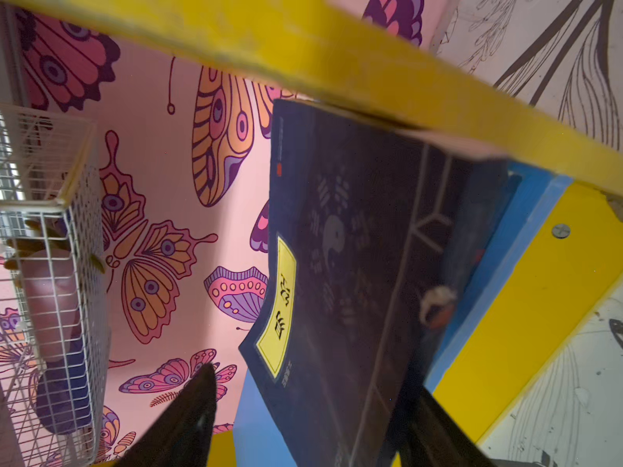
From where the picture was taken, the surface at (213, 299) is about 43.1 centimeters away.
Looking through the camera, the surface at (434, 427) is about 6.8 centimeters away.
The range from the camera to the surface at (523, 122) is 6.9 centimeters.
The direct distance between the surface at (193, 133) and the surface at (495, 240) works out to 30.2 centimeters.
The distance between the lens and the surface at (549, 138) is 7.6 centimeters.
